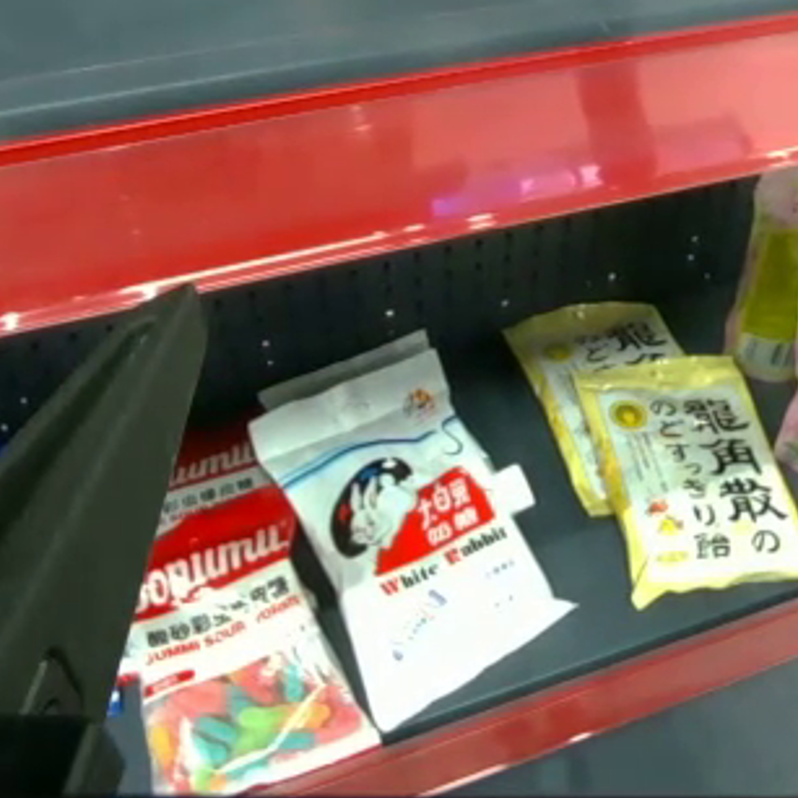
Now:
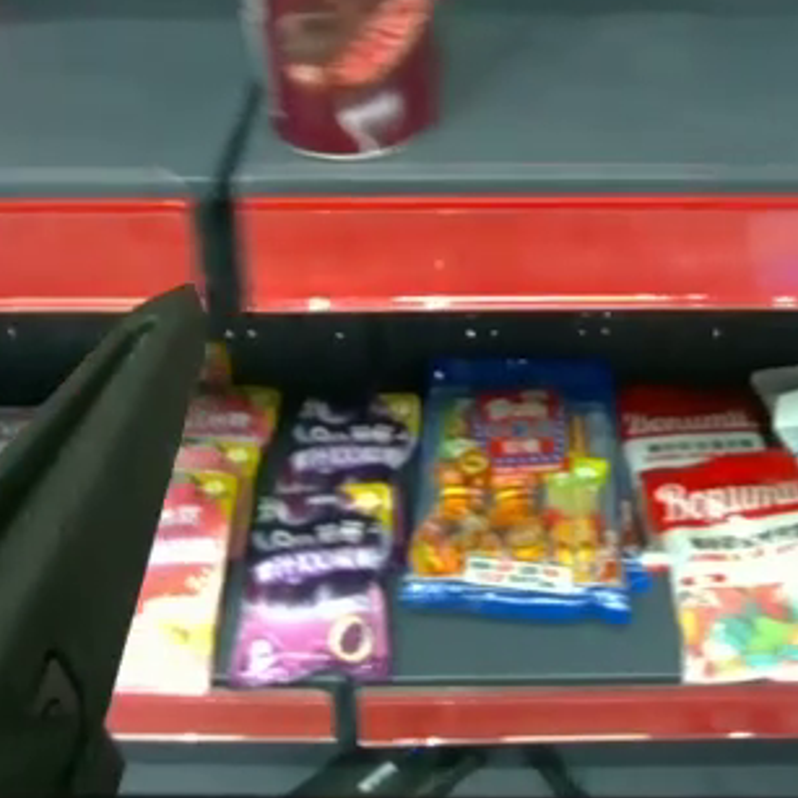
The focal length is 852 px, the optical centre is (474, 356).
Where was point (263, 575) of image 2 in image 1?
out of view
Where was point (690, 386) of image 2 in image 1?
[189, 427]
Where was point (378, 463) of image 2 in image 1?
out of view
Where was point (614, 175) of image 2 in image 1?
out of view
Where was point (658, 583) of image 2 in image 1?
[129, 698]
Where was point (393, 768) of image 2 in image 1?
out of view
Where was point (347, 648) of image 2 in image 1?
out of view
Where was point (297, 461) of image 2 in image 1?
out of view
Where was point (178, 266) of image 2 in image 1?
out of view
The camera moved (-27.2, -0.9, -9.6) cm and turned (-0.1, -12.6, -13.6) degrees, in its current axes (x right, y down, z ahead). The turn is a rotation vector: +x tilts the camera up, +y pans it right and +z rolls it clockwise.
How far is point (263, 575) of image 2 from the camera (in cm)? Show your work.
Match in image 1: out of view, so can't triangulate
Depth ≈ 63.4 cm
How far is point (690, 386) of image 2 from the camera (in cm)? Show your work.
Match in image 1: (189, 427)
Lens distortion: small
With the camera's turn undone = (189, 427) rotated by (0.1, 12.6, 13.6) degrees = (376, 378)
Parallax in x = 376 − 690 = -314 px
Pixels from centre = 376 − 474 = -98 px
Depth = (focal length × move right − pixels from centre × move ahead) / parallax = (852 × (-27.2) − (-98) × (-9.6)) / (-314) = (-23174.4 − 940.8) / (-314) = -24115.2 / (-314) = 76.8 cm
